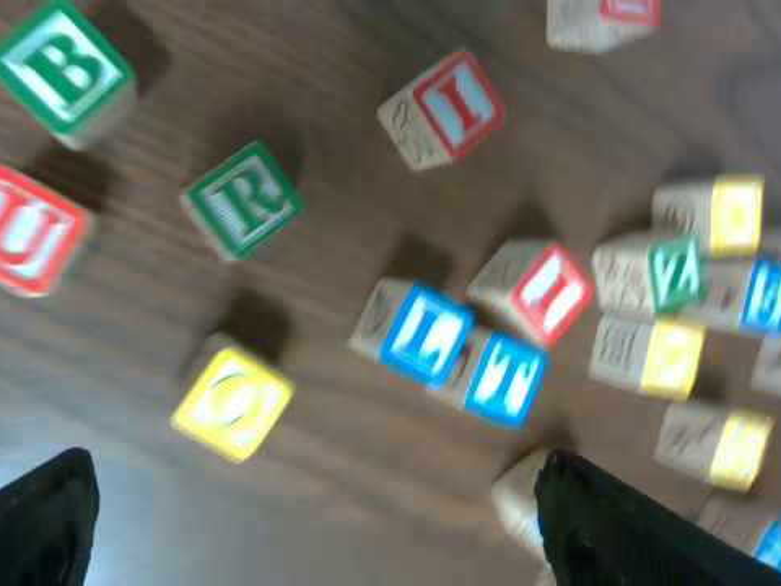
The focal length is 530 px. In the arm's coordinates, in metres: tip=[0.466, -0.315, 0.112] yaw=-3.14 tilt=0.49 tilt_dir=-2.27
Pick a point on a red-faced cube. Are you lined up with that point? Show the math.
Red-faced cube: at (13, 236)
Where the gripper would land: (227, 375)
Error right in the image ~ -0.061 m
Error up in the image ~ 0.044 m
Image right, in the arm's axes = (cos(yaw), sin(yaw)) = (cos(-3.14), sin(-3.14)) = (-1.000, -0.002)
Image up, in the arm's axes = (-sin(yaw), cos(yaw)) = (0.002, -1.000)
Move = error right * image right + error up * image up = -0.061 * (-1.000, -0.002) + 0.044 * (0.002, -1.000) = (0.061, -0.044) m
Target = tip + move = (0.466, -0.315) + (0.061, -0.044) = (0.527, -0.359) m
Distance to move = sqrt(0.061**2 + (-0.044)**2) = 0.075 m
Lined up (within 0.02 m)? 0.075 >= 0.02, so no
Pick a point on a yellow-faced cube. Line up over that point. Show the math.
Yellow-faced cube: at (231, 407)
Where the gripper would land: (227, 375)
Error right in the image ~ 0.002 m
Error up in the image ~ -0.011 m
Image right, in the arm's axes = (cos(yaw), sin(yaw)) = (cos(-3.14), sin(-3.14)) = (-1.000, -0.002)
Image up, in the arm's axes = (-sin(yaw), cos(yaw)) = (0.002, -1.000)
Move = error right * image right + error up * image up = 0.002 * (-1.000, -0.002) + (-0.011) * (0.002, -1.000) = (-0.002, 0.011) m
Target = tip + move = (0.466, -0.315) + (-0.002, 0.011) = (0.464, -0.304) m
Distance to move = sqrt((-0.002)**2 + 0.011**2) = 0.011 m
Already lined up (within 0.02 m)? 0.011 < 0.02, so yes
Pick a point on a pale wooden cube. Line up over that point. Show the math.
Pale wooden cube: at (711, 440)
Where the gripper would land: (227, 375)
Error right in the image ~ 0.228 m
Error up in the image ~ -0.047 m
Image right, in the arm's axes = (cos(yaw), sin(yaw)) = (cos(-3.14), sin(-3.14)) = (-1.000, -0.002)
Image up, in the arm's axes = (-sin(yaw), cos(yaw)) = (0.002, -1.000)
Move = error right * image right + error up * image up = 0.228 * (-1.000, -0.002) + (-0.047) * (0.002, -1.000) = (-0.228, 0.047) m
Target = tip + move = (0.466, -0.315) + (-0.228, 0.047) = (0.238, -0.268) m
Distance to move = sqrt((-0.228)**2 + 0.047**2) = 0.233 m
Already lined up (within 0.02 m)? 0.233 >= 0.02, so no
